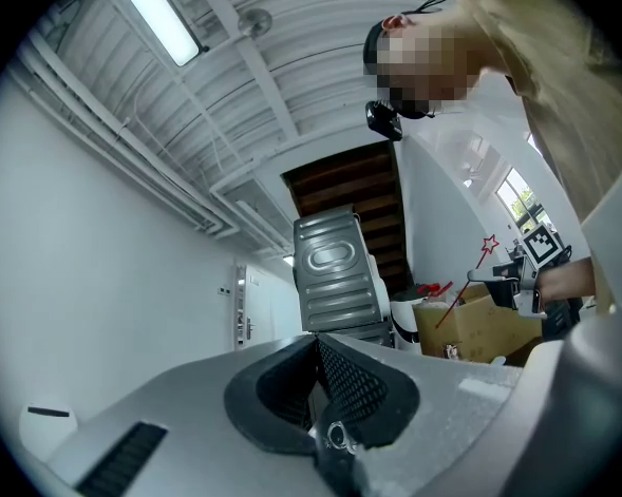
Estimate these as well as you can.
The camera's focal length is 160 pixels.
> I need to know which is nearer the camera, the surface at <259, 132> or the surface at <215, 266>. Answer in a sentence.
It's the surface at <259, 132>.
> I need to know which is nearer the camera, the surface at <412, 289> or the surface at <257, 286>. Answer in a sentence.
It's the surface at <412, 289>.
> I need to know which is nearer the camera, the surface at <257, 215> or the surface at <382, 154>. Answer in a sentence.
It's the surface at <382, 154>.
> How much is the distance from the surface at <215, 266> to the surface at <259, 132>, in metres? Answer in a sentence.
It comes to 1.75 m.
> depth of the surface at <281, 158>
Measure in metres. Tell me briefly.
Estimated at 1.41 m.
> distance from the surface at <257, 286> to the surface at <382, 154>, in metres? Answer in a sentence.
That's roughly 2.61 m.
